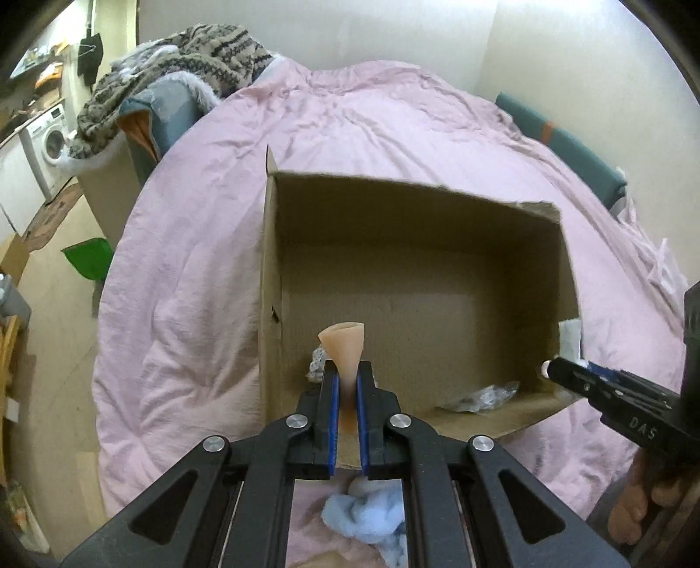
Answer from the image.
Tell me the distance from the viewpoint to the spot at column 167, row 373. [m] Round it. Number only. 0.22
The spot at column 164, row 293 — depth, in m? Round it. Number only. 0.26
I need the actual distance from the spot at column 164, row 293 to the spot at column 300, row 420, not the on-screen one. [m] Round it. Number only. 0.27
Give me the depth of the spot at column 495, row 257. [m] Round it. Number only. 0.30
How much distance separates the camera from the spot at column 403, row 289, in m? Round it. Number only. 0.27
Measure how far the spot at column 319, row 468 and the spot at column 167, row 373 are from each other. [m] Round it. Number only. 0.23
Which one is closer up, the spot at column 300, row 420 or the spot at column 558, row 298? spot at column 300, row 420
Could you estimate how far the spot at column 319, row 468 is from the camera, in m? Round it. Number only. 0.06
